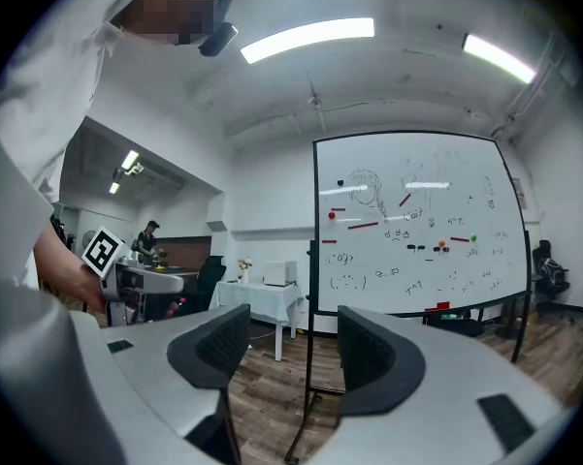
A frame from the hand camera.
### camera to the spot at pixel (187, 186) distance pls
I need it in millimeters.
3101mm from the camera.

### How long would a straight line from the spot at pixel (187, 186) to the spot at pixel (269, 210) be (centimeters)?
Just about 253.6cm.

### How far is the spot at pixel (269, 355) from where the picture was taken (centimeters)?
Maybe 131.1cm.

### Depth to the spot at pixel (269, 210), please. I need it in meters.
Looks like 2.174m.

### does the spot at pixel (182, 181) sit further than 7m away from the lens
no

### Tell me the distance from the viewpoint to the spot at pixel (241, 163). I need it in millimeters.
Depth: 2603mm.

